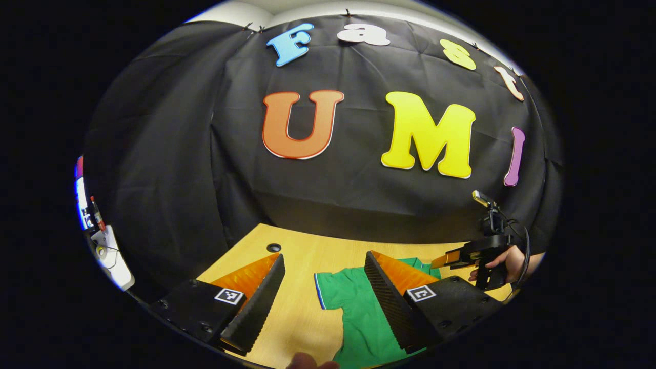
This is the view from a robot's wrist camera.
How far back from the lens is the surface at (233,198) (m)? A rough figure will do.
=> 0.65 m
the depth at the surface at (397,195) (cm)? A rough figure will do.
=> 51 cm
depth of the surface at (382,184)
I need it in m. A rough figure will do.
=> 0.51 m
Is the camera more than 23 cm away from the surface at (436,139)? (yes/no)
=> yes
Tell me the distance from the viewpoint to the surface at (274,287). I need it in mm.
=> 102 mm
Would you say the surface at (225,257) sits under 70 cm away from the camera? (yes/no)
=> yes
